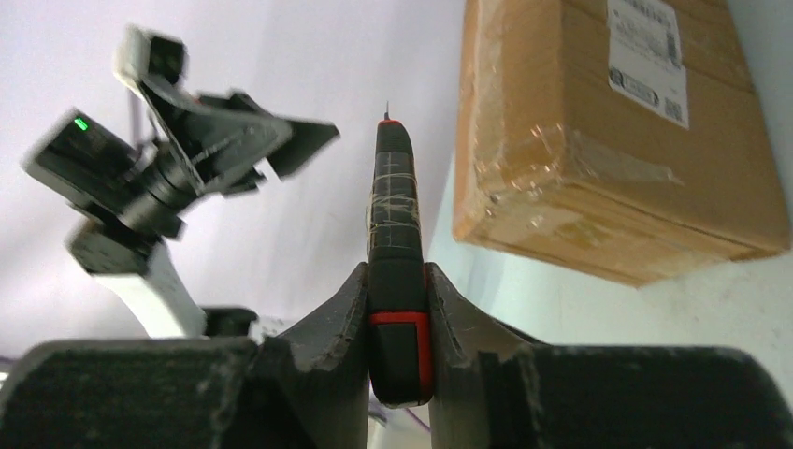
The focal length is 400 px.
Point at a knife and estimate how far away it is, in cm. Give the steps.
Position in the image: (396, 224)
Edges: (367, 259), (421, 257)
Apparent size = √((421 − 367)² + (259 − 257)²) = 54 px
Physical size ≈ 1.7 cm
Distance = focal length × physical size ÷ apparent size = 400 × 1.7 ÷ 54 = 12.6 cm
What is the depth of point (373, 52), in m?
0.888
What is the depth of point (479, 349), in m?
0.074
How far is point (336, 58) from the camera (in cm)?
86.1
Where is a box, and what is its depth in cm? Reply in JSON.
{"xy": [598, 168], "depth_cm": 23.4}
